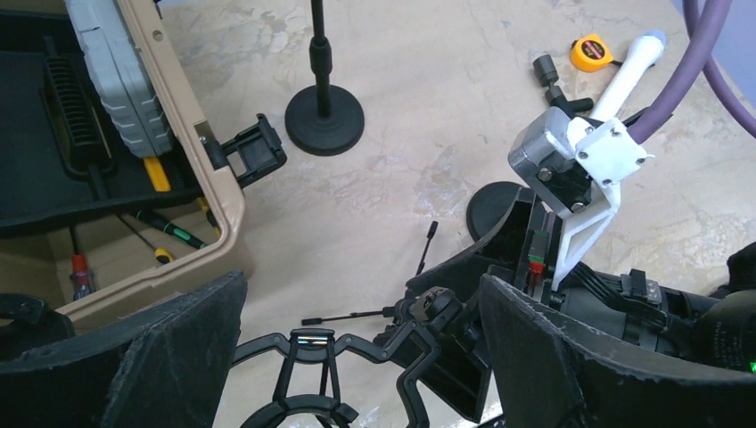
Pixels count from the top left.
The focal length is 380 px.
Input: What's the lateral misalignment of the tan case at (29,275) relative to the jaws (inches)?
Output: Maybe 13.7 in left.
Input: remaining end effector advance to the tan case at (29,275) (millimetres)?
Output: 131 mm.
